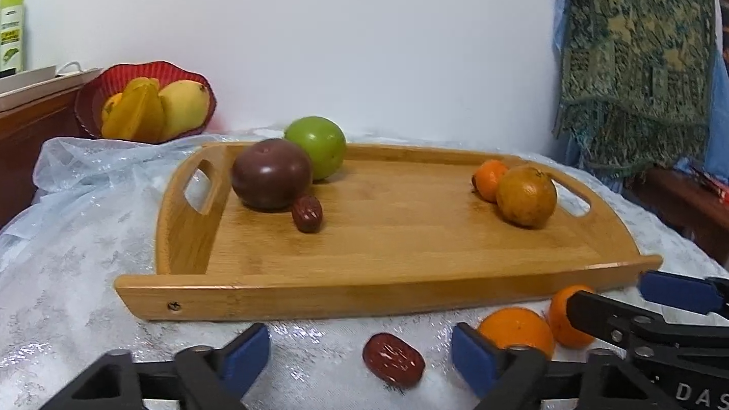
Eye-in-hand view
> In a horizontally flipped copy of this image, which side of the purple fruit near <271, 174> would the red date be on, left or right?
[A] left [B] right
[A]
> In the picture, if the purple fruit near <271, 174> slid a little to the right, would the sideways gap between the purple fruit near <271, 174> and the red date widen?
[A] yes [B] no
[B]
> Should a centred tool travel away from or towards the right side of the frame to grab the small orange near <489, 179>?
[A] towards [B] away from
[A]
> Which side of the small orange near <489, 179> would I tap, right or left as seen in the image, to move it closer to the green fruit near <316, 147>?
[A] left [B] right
[B]
